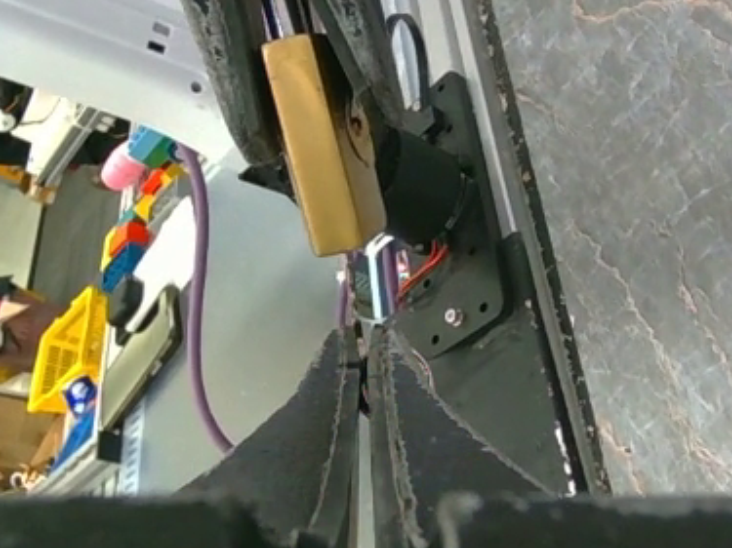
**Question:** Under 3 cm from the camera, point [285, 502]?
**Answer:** Nope

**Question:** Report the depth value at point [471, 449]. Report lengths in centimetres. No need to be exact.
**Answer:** 9 cm

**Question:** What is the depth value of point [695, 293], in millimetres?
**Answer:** 379 mm

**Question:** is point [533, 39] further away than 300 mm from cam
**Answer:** Yep

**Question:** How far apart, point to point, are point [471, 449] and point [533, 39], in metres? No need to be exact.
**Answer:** 0.48 m

